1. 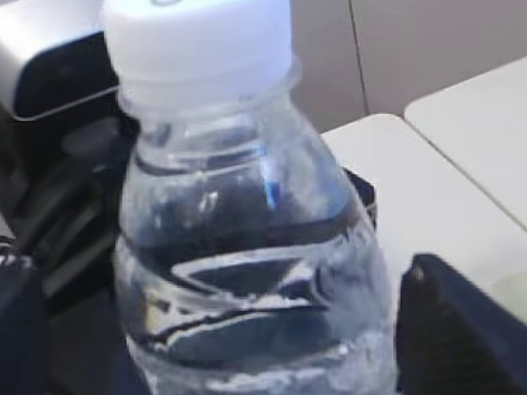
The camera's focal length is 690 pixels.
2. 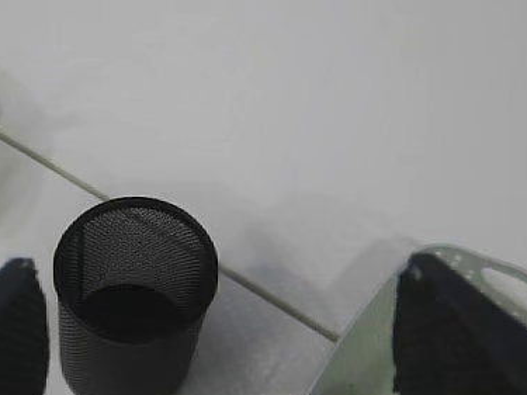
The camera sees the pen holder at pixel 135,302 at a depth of 44.4 cm.
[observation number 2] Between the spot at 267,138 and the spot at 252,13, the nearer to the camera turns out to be the spot at 267,138.
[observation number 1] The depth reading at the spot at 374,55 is 145.0 cm.
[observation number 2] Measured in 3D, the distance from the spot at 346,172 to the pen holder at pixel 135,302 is 19.9 cm.
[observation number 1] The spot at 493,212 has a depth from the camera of 74.1 cm.
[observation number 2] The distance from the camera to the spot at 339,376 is 43.6 cm.
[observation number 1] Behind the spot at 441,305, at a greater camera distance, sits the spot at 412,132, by 77.9 cm.
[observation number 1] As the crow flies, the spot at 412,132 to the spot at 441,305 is 80.2 cm.
